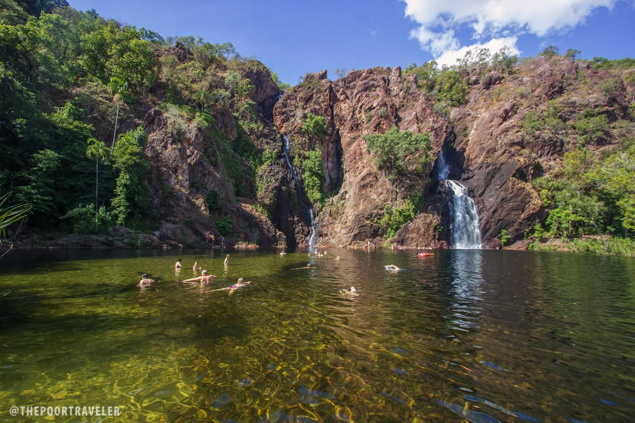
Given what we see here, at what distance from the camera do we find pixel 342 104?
239 feet

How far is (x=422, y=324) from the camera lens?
9.34 metres

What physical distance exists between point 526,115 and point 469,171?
1927 centimetres

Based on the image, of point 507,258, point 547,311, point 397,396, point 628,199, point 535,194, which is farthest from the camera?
point 535,194

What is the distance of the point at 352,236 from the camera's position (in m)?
56.3

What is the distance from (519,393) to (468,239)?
55.3 meters

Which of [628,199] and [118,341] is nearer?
[118,341]

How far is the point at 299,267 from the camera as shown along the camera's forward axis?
23.3 m

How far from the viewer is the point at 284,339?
781 cm

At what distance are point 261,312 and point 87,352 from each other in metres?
4.93

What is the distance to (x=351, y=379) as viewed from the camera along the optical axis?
586 centimetres

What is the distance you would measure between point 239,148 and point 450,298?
5814cm

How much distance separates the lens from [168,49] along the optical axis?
6962 cm

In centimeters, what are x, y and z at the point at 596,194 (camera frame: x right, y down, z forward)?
(4814, -288, 4941)

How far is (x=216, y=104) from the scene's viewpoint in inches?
2427

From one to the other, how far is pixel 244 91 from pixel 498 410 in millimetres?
73867

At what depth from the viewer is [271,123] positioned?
234 feet

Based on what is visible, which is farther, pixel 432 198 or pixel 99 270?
pixel 432 198

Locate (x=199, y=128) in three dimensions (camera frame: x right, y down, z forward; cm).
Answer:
(-2056, -1446, 4994)

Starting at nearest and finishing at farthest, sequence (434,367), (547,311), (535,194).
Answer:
(434,367) < (547,311) < (535,194)

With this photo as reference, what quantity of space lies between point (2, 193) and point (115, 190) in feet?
33.4

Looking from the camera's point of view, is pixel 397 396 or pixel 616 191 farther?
pixel 616 191

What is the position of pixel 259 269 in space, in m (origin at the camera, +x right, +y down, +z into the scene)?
(-4.30, 4.30, 21.02)
